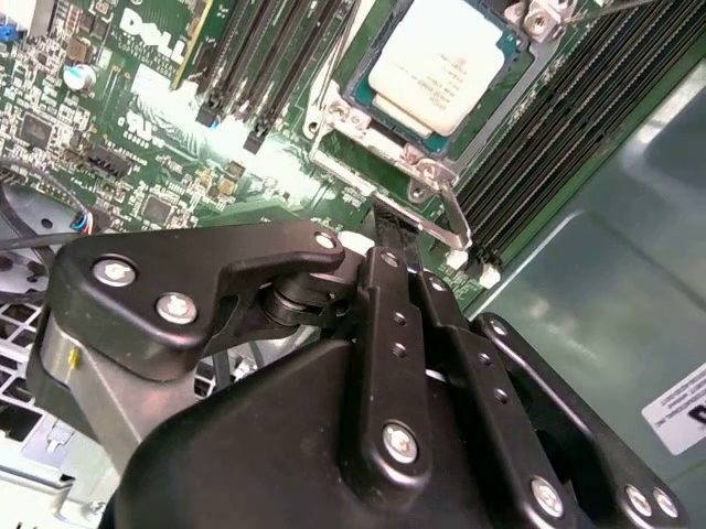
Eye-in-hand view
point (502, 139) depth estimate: 19.2 centimeters
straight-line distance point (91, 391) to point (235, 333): 3.6 centimeters
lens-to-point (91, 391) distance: 6.8 centimeters
